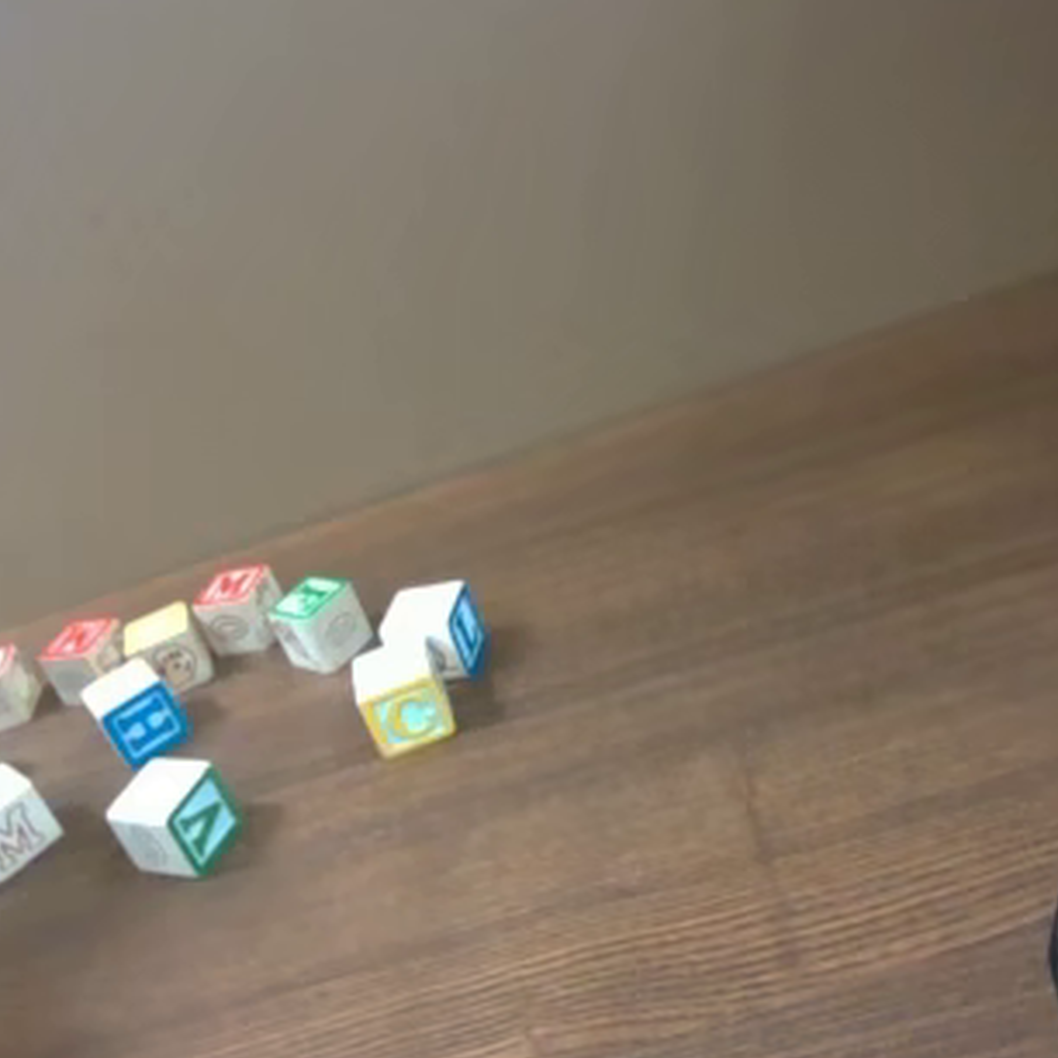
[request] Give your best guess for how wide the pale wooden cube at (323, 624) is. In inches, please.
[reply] 1.5 in
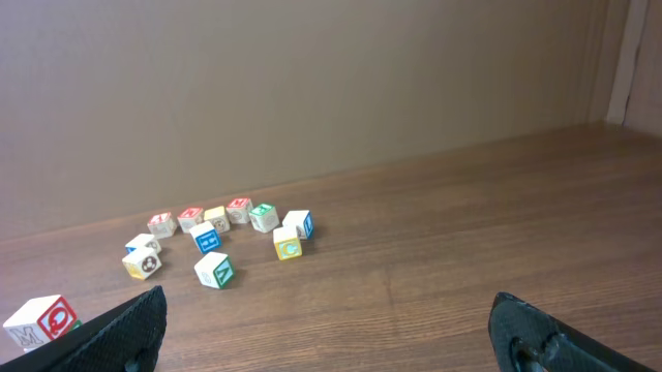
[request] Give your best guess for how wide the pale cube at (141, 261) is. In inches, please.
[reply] 1.6 in
